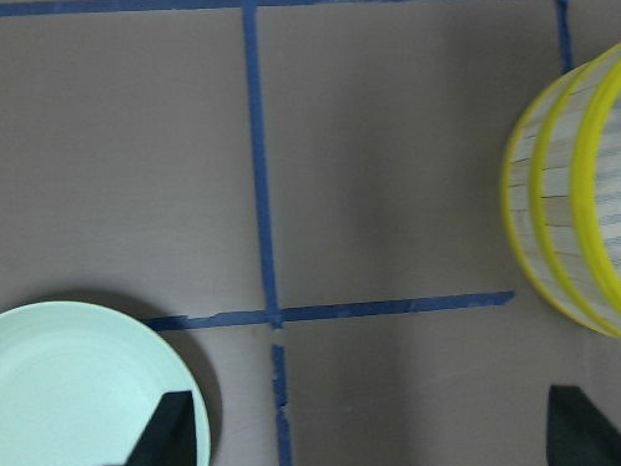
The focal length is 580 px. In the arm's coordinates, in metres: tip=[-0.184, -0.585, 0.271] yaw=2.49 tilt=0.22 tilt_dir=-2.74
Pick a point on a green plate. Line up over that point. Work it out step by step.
Green plate: pixel (40, 401)
Going straight down, the gripper lands at: (302, 304)
Offset right in the image ~ -0.191 m
Offset up in the image ~ -0.066 m
Image right, in the arm's axes = (cos(yaw), sin(yaw)) = (cos(2.49), sin(2.49)) = (-0.795, 0.606)
Image up, in the arm's axes = (-sin(yaw), cos(yaw)) = (-0.606, -0.795)
Move = offset right * image right + offset up * image up = -0.191 * (-0.795, 0.606) + (-0.066) * (-0.606, -0.795) = (0.192, -0.063) m
Target = tip + move = (-0.184, -0.585) + (0.192, -0.063) = (0.008, -0.648) m
Distance to move = sqrt(0.192**2 + (-0.063)**2) = 0.202 m
Lined up already (within 0.02 m)? 0.202 >= 0.02, so no
